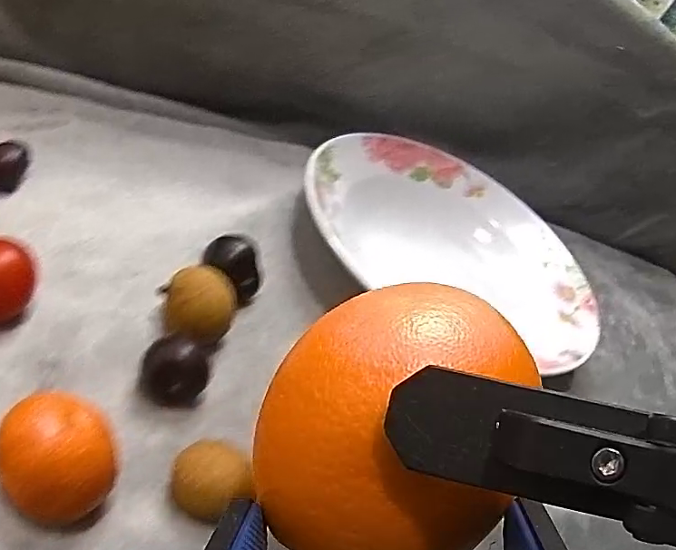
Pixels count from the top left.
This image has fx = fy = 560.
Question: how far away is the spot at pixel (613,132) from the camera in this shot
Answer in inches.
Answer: around 15.4 in

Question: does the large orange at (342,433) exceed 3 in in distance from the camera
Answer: yes

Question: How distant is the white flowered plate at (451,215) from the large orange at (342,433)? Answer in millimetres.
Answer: around 257 mm

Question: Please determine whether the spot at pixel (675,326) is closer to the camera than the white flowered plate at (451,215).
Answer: no

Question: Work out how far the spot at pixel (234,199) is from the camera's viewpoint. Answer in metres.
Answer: around 0.280 m

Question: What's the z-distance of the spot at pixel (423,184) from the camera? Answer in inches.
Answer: around 13.5 in

